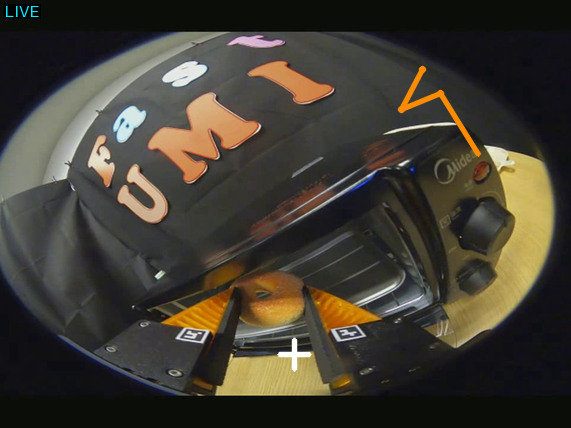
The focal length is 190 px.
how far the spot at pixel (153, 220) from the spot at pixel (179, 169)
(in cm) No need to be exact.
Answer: 32 cm
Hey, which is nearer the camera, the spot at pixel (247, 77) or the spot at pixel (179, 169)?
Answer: the spot at pixel (247, 77)
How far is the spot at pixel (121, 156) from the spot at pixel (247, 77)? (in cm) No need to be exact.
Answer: 66 cm
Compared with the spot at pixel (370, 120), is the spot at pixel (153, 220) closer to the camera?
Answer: nope
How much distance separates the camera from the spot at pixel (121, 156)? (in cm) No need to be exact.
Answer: 58 cm
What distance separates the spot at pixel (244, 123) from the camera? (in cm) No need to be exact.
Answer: 57 cm
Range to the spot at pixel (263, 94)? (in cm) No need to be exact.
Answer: 51 cm
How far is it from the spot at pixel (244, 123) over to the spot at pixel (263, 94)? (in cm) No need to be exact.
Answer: 14 cm
